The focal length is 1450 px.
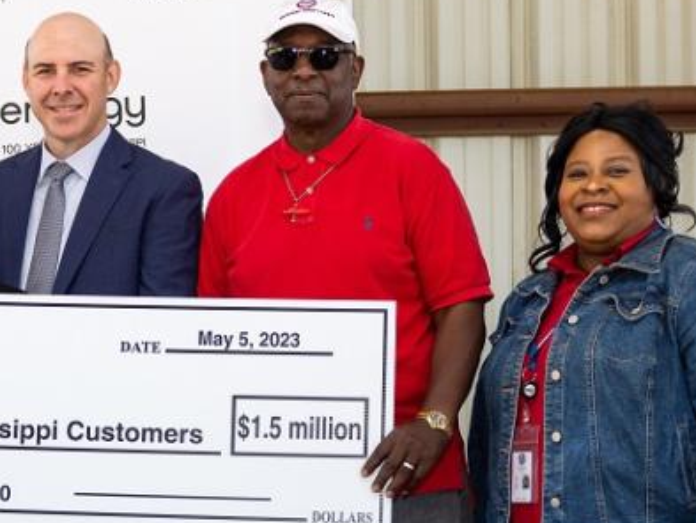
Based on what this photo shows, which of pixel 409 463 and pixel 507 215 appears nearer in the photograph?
pixel 409 463

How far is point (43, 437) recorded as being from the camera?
2528 millimetres

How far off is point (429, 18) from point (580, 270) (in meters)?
2.73

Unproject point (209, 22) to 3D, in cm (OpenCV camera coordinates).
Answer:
(-40, -68, 417)

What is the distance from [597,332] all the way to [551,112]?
2719mm

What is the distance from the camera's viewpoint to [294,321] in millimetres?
2522

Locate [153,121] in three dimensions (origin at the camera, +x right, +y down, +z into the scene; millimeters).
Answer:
(-561, -402, 4158)

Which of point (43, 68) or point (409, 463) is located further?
point (43, 68)

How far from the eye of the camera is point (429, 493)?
2.62 metres

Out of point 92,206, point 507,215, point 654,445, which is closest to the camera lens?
point 654,445

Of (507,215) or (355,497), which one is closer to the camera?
(355,497)

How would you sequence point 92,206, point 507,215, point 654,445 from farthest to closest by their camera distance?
point 507,215, point 92,206, point 654,445

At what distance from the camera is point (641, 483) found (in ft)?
7.99

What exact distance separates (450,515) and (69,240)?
103cm

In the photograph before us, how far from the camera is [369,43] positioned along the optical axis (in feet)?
17.1

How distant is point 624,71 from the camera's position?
17.3 ft

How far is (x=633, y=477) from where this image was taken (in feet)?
7.99

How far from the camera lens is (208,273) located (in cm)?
283

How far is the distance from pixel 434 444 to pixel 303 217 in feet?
1.61

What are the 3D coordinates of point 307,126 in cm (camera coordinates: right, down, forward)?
(-8, -25, 276)

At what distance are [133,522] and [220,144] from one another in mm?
1828

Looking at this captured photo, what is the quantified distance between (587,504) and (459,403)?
321 millimetres

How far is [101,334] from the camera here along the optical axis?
255 centimetres
